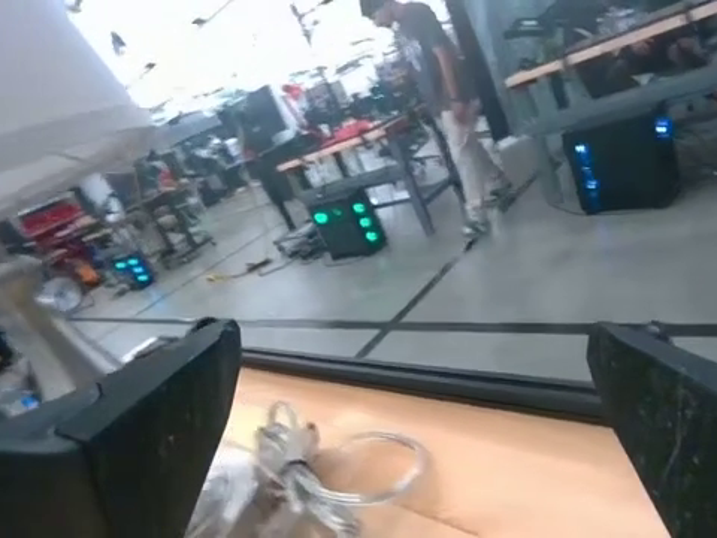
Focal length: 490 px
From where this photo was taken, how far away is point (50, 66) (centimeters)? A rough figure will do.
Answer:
24 cm
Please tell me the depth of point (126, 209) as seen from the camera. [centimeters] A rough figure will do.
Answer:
579 cm
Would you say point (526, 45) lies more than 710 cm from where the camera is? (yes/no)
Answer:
No
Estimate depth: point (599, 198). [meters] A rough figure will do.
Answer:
2.78 m
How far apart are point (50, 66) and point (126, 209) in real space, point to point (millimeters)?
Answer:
6153 mm
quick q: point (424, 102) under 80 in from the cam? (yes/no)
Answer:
No
